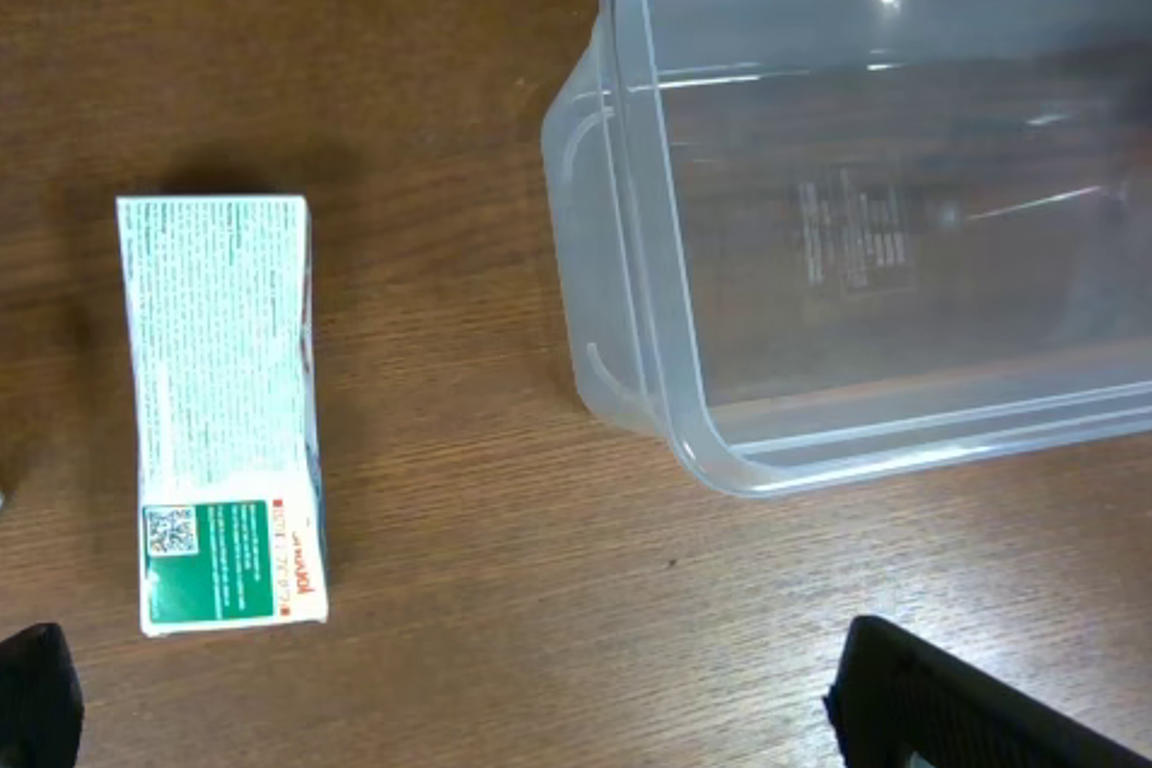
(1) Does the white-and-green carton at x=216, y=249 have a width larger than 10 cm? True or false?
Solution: false
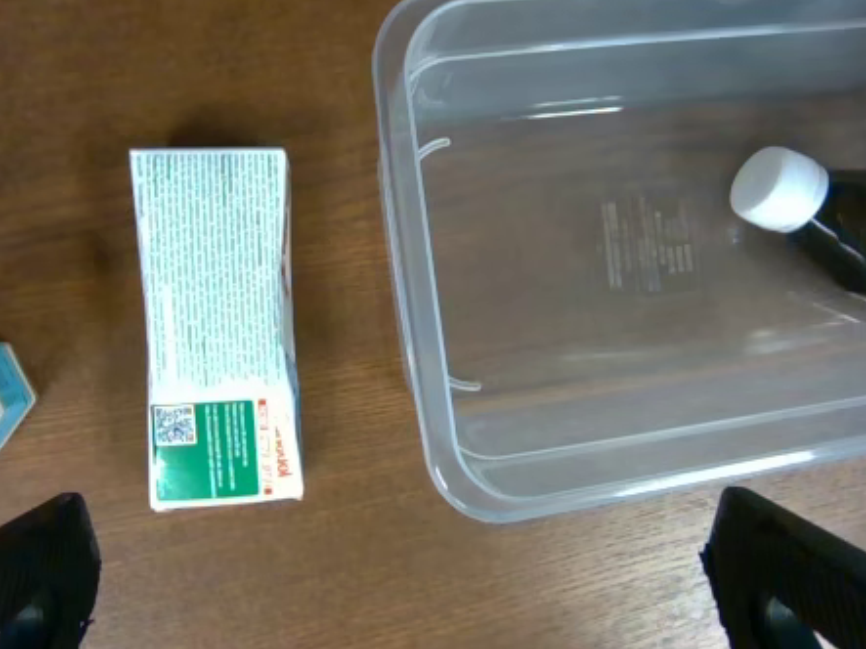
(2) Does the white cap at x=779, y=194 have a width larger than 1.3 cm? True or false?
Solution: true
